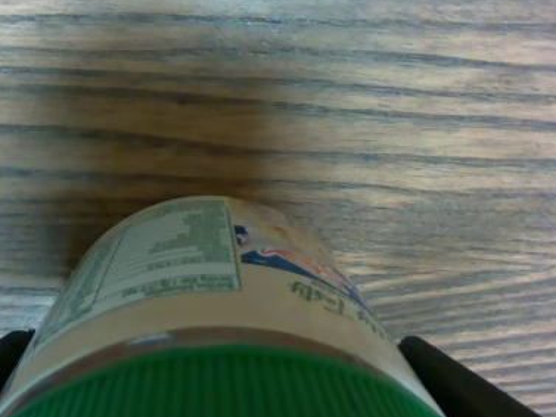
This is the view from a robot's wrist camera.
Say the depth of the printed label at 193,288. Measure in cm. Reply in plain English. Around 7.0 centimeters.
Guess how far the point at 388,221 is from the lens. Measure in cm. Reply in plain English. Close to 11.6 centimeters.
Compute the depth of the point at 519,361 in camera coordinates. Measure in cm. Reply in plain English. That's 13.4 centimeters.
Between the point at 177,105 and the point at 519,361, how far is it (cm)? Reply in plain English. They're about 10.9 centimeters apart.
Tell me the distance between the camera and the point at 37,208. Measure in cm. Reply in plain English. Looks like 10.2 centimeters.
